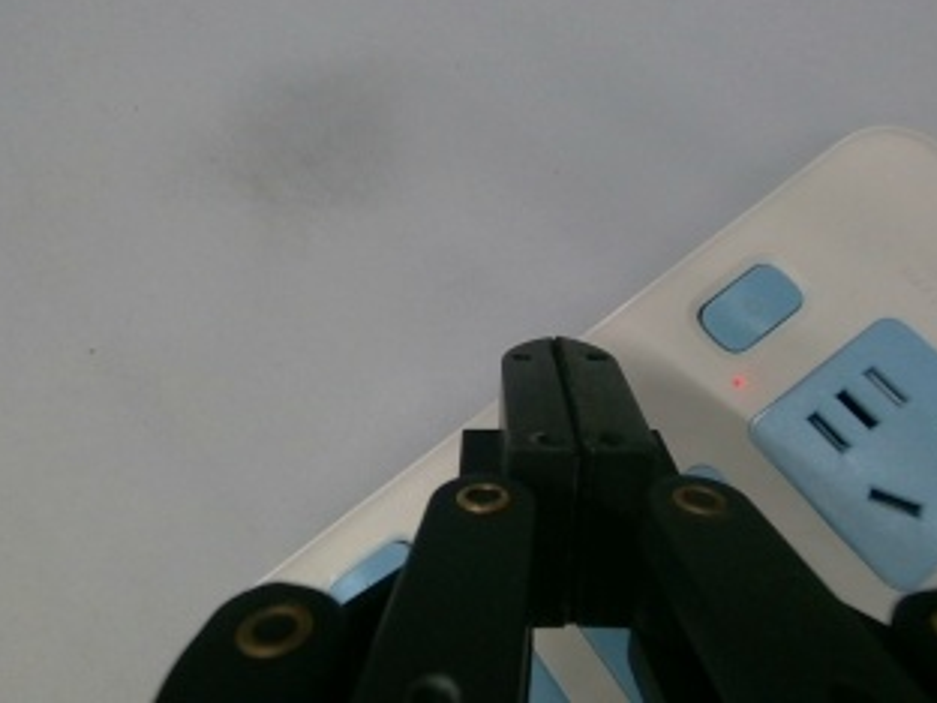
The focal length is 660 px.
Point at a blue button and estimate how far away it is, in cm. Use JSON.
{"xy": [752, 304], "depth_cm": 11.9}
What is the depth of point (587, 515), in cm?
7.5
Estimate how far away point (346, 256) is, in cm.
17.3
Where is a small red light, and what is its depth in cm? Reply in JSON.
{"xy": [740, 383], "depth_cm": 11.4}
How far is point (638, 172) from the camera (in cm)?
16.4
